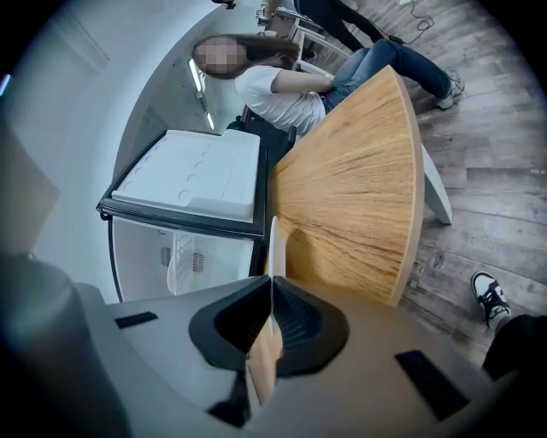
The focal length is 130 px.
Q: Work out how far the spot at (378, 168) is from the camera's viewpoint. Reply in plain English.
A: It's roughly 8.8 cm from the lens.
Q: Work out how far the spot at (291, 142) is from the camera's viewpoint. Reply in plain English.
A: The depth is 40.6 cm.
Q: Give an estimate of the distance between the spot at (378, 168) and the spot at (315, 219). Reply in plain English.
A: I get 9.8 cm.
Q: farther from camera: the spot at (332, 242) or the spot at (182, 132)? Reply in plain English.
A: The spot at (182, 132) is farther.
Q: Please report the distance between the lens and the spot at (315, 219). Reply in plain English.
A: The camera is 16.9 cm from the spot at (315, 219).
